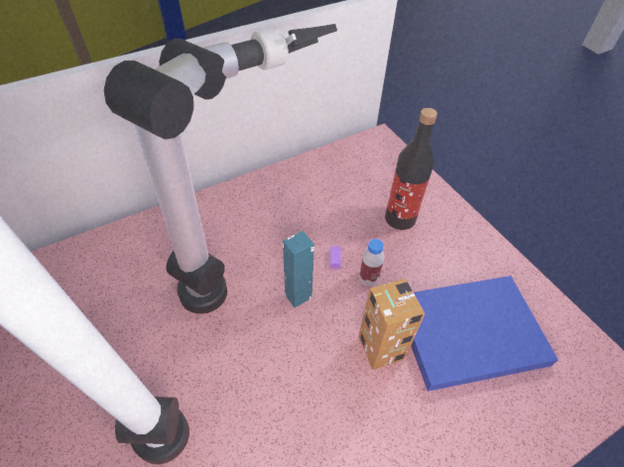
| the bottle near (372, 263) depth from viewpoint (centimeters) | 90.8 |
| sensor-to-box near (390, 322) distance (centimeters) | 71.2 |
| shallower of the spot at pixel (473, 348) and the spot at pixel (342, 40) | spot at pixel (473, 348) |
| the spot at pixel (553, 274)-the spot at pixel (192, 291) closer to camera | spot at pixel (192, 291) |
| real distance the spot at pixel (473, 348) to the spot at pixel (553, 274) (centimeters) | 156.3 |
